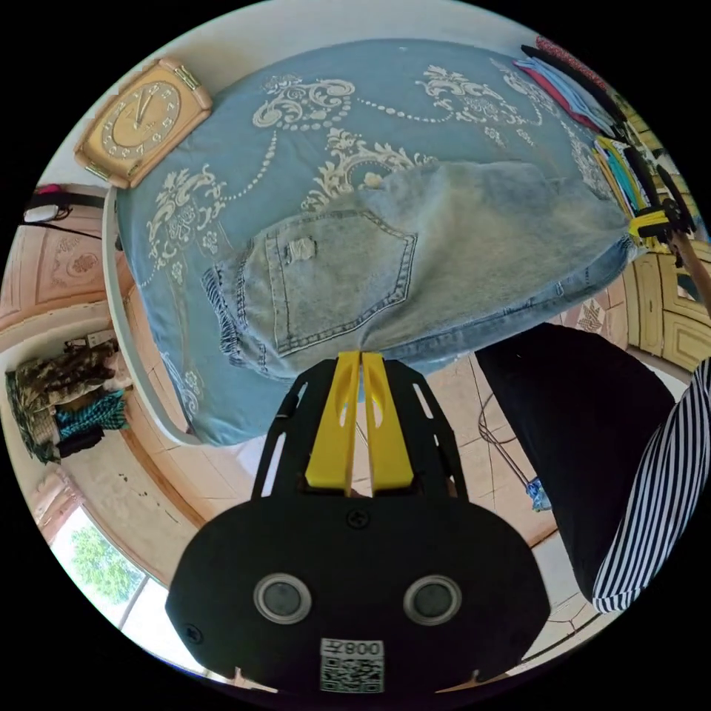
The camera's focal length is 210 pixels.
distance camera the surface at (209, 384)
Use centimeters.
~40.8 centimeters
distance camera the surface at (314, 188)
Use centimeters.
~29.5 centimeters
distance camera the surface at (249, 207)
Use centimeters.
~31.1 centimeters
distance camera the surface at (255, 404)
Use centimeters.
~41.5 centimeters
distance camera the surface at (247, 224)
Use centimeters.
~32.1 centimeters
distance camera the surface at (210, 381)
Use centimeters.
~40.6 centimeters
